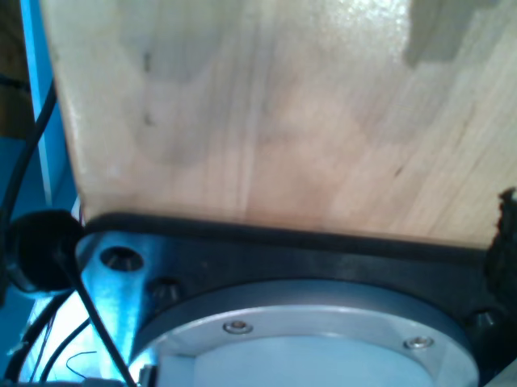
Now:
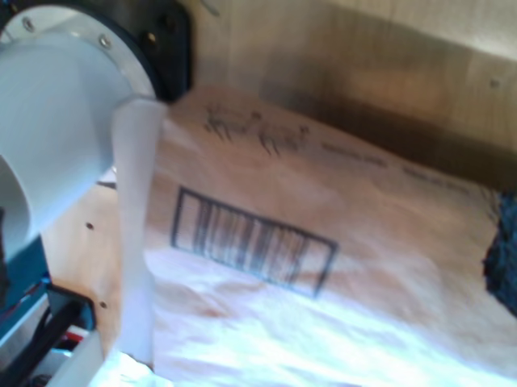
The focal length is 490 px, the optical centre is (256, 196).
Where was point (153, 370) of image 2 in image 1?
out of view
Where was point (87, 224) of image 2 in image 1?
out of view
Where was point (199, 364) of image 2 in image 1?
out of view
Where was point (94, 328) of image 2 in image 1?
out of view
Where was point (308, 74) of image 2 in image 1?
out of view
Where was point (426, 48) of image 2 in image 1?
out of view
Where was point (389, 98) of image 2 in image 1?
out of view
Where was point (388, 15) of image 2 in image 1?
out of view
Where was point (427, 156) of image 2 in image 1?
out of view
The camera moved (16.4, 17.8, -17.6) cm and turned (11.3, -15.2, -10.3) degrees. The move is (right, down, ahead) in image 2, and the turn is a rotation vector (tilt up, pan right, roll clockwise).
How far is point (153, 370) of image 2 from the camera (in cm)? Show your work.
Match in image 1: out of view, so can't triangulate
Depth by eye ≈ 38.3 cm
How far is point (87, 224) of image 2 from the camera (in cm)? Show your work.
Match in image 1: out of view, so can't triangulate
Depth by eye ≈ 41.9 cm
